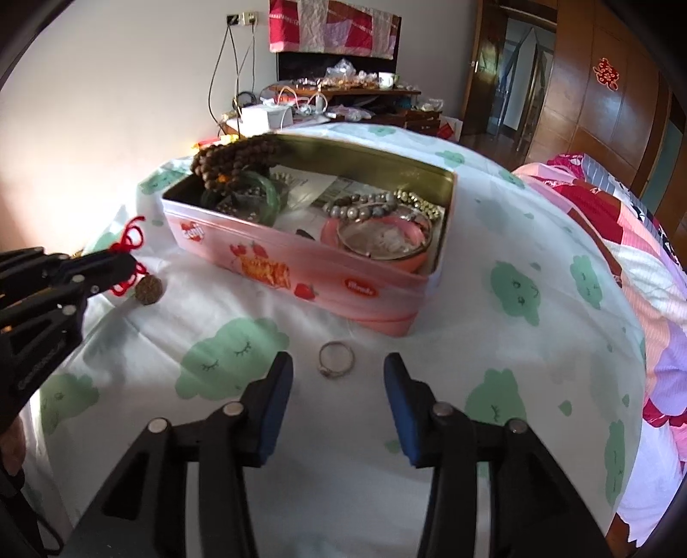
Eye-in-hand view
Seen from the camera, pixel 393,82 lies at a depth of 1.118m.
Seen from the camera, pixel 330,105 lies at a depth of 1.121m.
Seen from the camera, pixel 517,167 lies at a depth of 2.214m.
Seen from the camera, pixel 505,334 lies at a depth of 0.144m.
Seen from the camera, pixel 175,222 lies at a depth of 0.163m.
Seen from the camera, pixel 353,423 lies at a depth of 0.114m.
